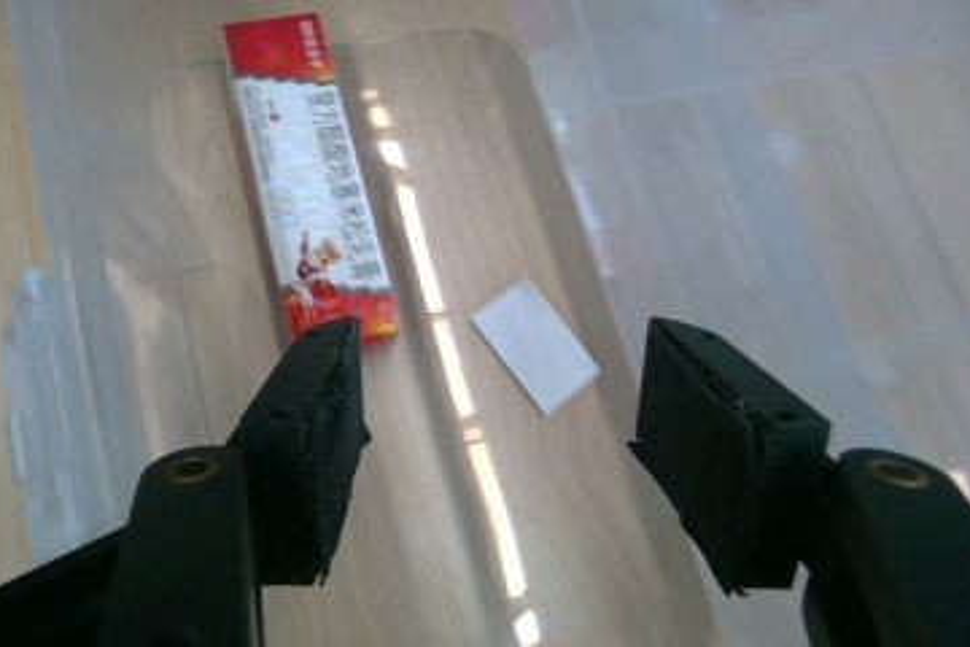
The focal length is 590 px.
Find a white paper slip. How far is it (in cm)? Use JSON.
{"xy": [551, 362], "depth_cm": 24.9}
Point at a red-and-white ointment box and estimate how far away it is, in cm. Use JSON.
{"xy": [300, 141], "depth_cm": 22.5}
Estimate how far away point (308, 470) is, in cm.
7.4
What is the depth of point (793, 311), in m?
0.278
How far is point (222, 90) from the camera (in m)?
0.252
